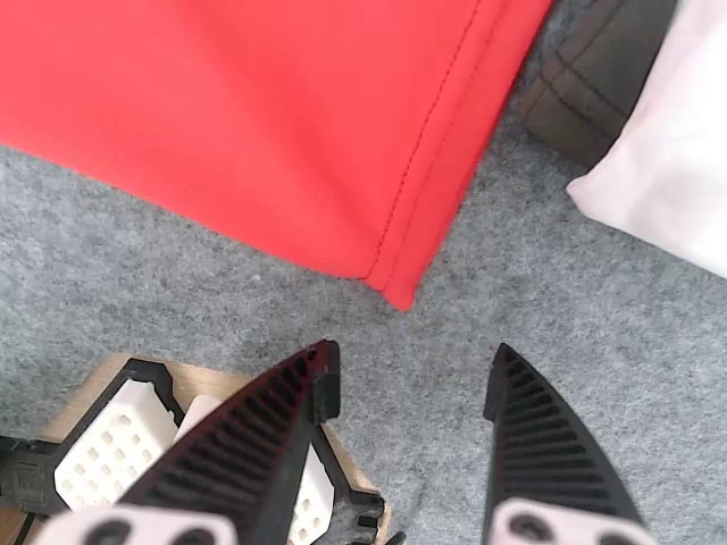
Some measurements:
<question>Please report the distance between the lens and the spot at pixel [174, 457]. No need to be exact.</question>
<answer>Looking through the camera, the spot at pixel [174, 457] is about 9 centimetres away.</answer>
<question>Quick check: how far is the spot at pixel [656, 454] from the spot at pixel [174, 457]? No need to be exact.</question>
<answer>The vector from the spot at pixel [656, 454] to the spot at pixel [174, 457] has a length of 19 centimetres.</answer>
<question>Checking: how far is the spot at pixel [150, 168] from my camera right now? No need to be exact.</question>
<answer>The spot at pixel [150, 168] lies at roughly 16 centimetres from the camera.</answer>
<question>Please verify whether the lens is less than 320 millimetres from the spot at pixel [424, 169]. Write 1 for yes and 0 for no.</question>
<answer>1</answer>
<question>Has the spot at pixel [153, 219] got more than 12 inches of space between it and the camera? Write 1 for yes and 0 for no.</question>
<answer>0</answer>
